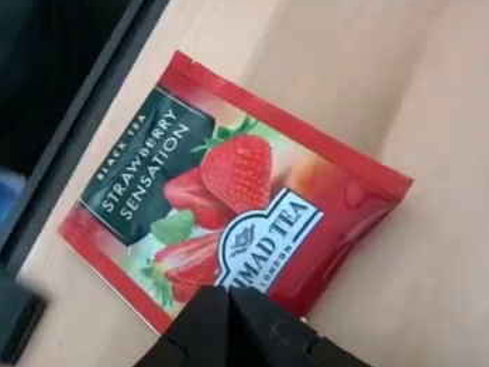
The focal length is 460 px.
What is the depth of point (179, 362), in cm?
6.8
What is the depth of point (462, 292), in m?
0.09
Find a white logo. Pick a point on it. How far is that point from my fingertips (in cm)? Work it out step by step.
Where the fingertips would meet: pixel (229, 296), depth ≈ 10.9 cm
White logo: pixel (265, 235), depth ≈ 10.6 cm
Ahead = object depth - fingertip depth = 10.6 - 10.9 = -0.3 cm
Right of the fingertips ≈ 0.8 cm
Down from the fingertips ≈ -1.4 cm
Distance = √(ahead² + right² + down²) = √((-0.3)² + 0.8² + (-1.4)²) = 1.6 cm
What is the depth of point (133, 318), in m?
0.12
